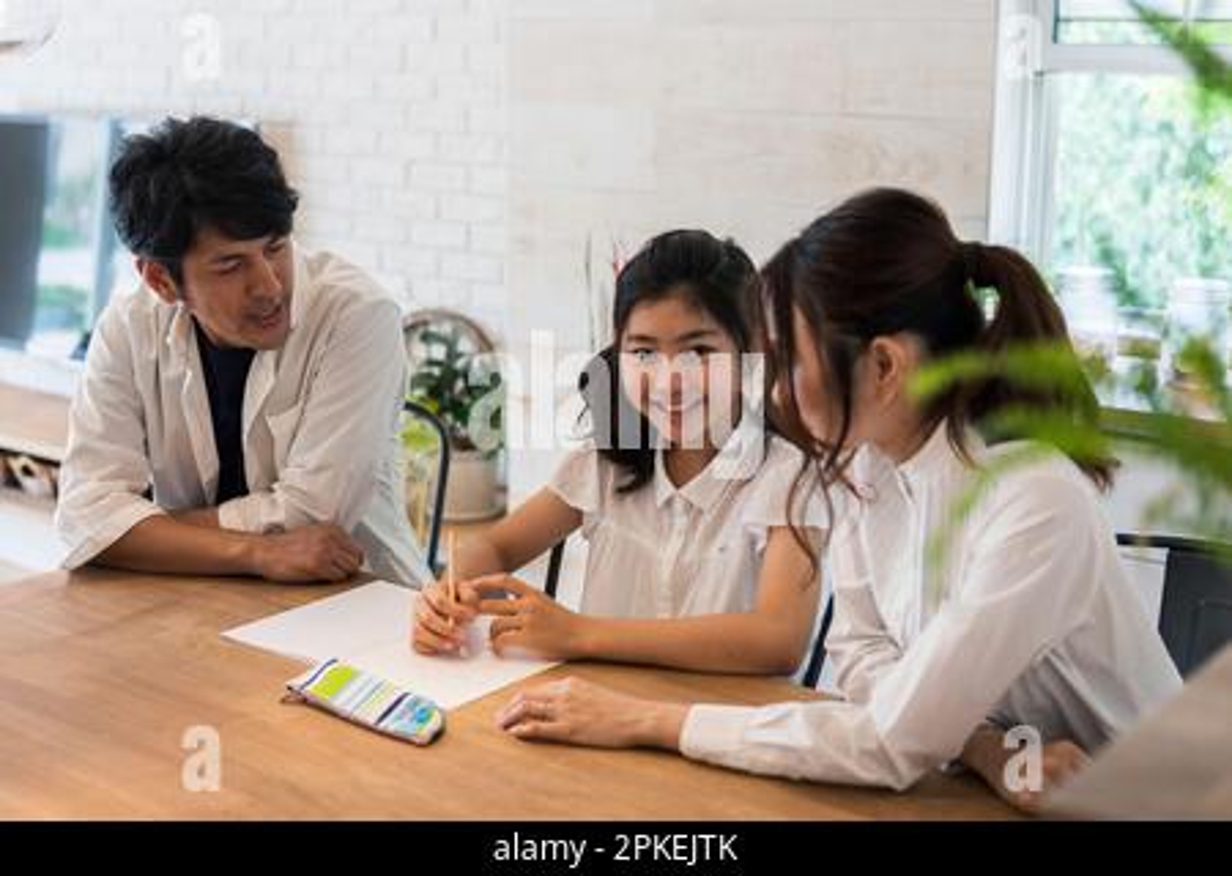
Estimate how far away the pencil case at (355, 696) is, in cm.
162.8
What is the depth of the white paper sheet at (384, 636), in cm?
185.8
